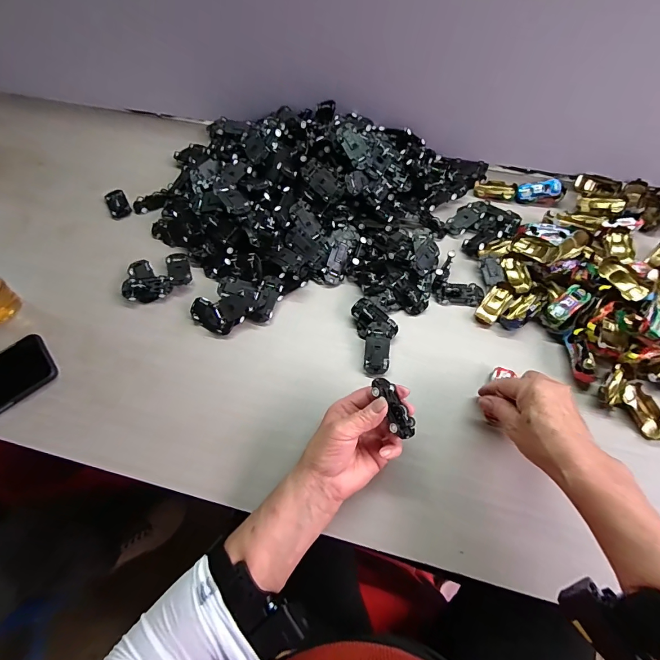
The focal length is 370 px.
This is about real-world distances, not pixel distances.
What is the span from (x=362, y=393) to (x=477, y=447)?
0.142 meters

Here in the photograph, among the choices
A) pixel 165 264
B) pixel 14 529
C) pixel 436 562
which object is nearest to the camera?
pixel 436 562

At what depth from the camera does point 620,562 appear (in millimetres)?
265

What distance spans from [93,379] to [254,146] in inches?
14.99

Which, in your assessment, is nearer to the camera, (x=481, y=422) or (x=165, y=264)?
(x=481, y=422)

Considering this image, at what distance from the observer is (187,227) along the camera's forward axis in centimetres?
51.7

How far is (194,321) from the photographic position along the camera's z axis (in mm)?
487

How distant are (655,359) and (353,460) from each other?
371 mm

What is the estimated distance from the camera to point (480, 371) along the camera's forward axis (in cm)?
44.2

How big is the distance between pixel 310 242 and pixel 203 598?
0.404 m

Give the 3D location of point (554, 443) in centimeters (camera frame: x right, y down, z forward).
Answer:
(19.1, 9.6, 31.2)

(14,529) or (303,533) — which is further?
(14,529)

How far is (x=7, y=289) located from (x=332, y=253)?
43.3 centimetres

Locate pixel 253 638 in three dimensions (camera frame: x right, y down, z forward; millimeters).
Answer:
(-66, 266, 316)

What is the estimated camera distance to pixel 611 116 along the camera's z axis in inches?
32.99

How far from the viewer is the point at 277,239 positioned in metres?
0.496

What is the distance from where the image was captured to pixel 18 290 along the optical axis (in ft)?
1.670

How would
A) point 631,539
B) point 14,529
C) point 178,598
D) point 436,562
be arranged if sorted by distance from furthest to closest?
point 14,529, point 436,562, point 178,598, point 631,539

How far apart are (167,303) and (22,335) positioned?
18.2cm

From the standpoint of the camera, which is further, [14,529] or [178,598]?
[14,529]

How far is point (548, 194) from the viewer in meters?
0.563

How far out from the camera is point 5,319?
0.499 metres

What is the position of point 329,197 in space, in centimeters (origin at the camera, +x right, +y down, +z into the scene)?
(-0.1, -17.8, 49.5)
